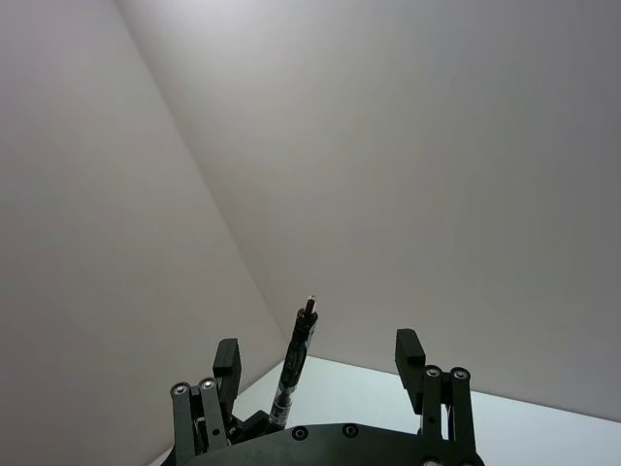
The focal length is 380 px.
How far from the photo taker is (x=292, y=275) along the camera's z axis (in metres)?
0.912

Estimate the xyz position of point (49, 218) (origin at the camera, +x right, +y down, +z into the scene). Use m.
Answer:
(-0.549, -0.031, 0.802)

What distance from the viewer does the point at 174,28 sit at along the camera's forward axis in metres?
0.811

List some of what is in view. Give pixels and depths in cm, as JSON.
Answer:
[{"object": "pen", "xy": [294, 363], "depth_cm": 22.0}]

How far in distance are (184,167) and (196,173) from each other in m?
0.034

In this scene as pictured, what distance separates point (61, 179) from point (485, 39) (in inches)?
33.20

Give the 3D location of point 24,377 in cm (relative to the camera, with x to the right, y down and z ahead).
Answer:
(-56.3, 28.6, 75.2)

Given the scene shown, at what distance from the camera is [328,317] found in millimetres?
877

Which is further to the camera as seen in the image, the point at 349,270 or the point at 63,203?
the point at 63,203

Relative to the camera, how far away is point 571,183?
38.2 cm

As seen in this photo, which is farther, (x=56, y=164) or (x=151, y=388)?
(x=151, y=388)

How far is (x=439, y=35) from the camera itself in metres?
0.412

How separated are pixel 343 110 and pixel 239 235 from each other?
56.4 centimetres

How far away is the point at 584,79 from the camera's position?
33.7cm

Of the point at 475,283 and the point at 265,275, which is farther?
the point at 265,275

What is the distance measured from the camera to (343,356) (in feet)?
2.953

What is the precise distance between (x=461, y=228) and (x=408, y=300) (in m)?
0.189

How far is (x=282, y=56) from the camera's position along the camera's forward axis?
604 millimetres
